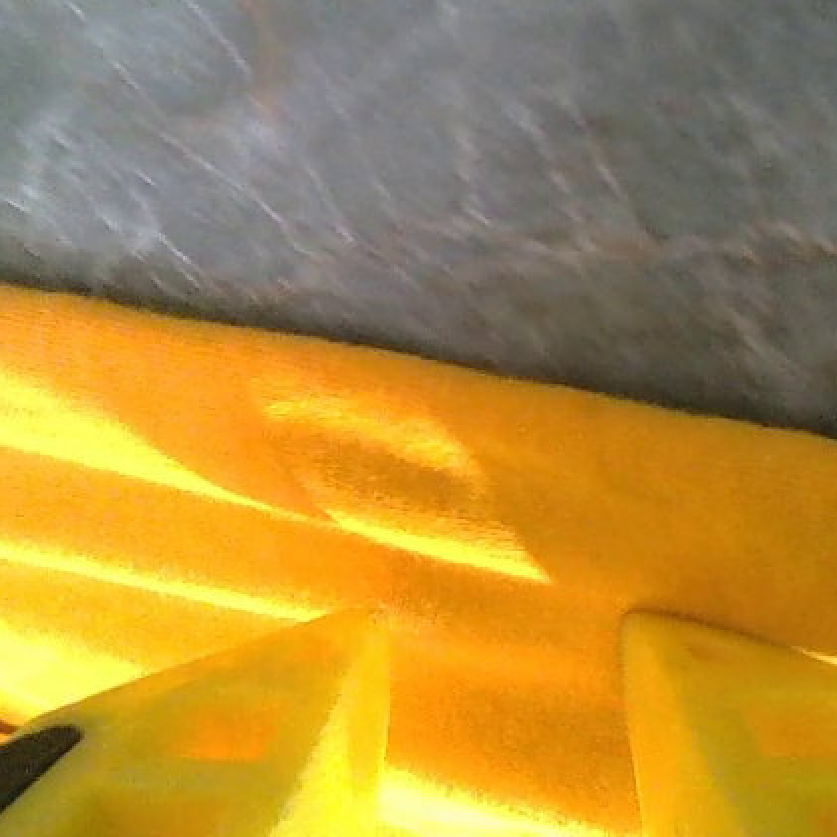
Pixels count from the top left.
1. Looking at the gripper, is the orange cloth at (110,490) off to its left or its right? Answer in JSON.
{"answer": "left"}
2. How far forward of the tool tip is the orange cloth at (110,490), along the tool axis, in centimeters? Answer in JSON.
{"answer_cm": 1.6}
